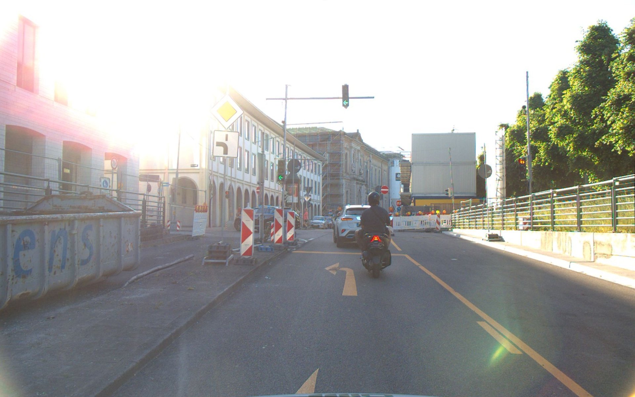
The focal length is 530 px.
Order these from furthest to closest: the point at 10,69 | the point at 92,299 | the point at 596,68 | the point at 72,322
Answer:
the point at 596,68 > the point at 10,69 > the point at 92,299 > the point at 72,322

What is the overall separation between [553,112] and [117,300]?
29.5 meters

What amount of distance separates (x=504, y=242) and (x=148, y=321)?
17643mm

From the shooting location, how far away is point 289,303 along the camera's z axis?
26.2 feet

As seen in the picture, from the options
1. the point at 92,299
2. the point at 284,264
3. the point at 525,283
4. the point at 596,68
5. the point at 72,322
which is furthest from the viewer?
the point at 596,68

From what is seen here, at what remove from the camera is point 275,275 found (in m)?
11.4

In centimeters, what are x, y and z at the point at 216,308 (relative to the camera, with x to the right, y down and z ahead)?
(-148, 150, 746)

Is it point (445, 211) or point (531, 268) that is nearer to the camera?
point (531, 268)

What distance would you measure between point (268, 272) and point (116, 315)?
5316 millimetres

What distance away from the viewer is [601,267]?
12265 millimetres

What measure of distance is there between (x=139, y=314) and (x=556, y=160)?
3290 centimetres

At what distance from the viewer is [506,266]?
45.0 feet

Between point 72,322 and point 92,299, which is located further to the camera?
point 92,299

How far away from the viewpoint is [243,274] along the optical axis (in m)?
10.2

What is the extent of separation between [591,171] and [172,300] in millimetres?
28344

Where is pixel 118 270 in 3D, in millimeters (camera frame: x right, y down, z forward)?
(-3513, 1235, 9185)

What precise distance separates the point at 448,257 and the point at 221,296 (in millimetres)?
9483

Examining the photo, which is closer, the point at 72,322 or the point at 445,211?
the point at 72,322

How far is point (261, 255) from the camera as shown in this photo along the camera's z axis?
13.9 m

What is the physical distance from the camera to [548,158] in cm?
3432

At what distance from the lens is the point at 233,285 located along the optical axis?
8930 millimetres

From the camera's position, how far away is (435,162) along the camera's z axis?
51397 millimetres

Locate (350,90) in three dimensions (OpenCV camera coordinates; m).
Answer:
(1.08, -3.96, 21.13)
